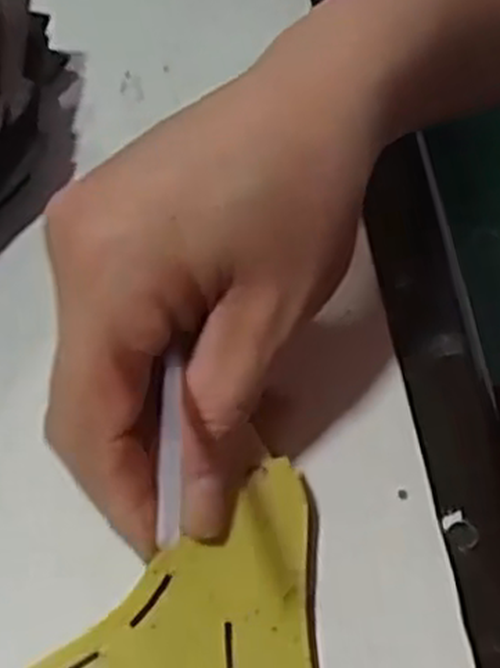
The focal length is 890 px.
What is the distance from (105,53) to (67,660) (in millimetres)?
225

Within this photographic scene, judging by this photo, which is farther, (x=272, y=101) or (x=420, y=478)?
(x=420, y=478)

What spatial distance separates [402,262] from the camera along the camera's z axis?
0.299 m

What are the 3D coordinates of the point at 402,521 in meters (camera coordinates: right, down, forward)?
(0.042, 0.051, 0.250)

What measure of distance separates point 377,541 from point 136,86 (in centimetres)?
19.1

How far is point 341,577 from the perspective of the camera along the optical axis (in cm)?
24.2

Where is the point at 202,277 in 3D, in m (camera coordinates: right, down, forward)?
(-0.011, -0.013, 0.206)

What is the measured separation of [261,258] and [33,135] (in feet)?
0.393

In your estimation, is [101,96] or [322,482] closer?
[322,482]

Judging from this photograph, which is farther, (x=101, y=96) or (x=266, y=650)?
(x=101, y=96)

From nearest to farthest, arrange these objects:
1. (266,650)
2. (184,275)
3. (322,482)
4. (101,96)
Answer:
1. (184,275)
2. (266,650)
3. (322,482)
4. (101,96)

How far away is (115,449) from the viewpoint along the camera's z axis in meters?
0.212

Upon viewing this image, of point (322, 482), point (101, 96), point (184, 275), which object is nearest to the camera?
point (184, 275)

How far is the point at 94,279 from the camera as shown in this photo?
8.00 inches

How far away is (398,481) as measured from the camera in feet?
0.835

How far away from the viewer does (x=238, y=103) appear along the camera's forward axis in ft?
0.735

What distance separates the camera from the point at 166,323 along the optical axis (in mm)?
208

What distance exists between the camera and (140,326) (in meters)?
0.205

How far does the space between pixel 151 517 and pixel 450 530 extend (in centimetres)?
8.5

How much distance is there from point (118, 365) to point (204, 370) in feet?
0.074

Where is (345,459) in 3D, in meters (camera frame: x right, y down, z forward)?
(0.027, 0.035, 0.257)

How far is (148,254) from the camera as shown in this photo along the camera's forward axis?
0.661ft
